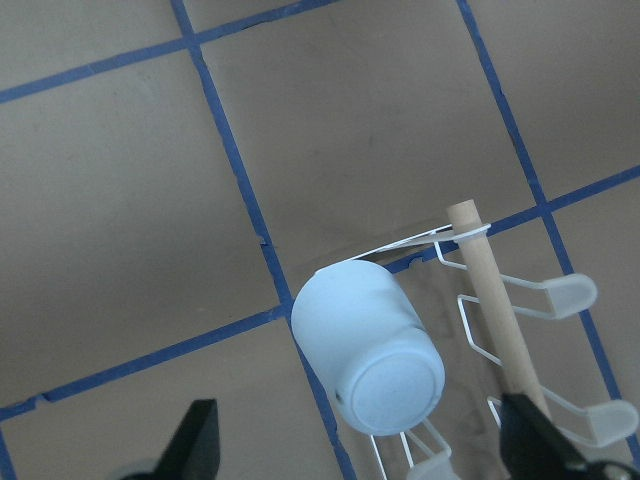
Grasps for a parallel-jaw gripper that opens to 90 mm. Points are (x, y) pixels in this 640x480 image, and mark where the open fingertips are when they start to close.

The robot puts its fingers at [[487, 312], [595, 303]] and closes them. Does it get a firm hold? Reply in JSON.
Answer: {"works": true}

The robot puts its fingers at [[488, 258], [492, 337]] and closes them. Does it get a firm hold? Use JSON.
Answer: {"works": false, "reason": "slips"}

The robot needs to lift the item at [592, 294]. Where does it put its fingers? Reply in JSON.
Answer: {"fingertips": [[530, 258], [542, 333]]}

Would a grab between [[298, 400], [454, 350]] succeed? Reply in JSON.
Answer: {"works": true}

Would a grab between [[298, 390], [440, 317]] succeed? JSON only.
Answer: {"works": true}

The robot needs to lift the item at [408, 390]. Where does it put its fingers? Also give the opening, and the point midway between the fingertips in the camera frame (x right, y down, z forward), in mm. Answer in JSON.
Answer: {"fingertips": [[296, 361], [438, 323]], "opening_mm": 81, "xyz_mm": [26, 56, 254]}

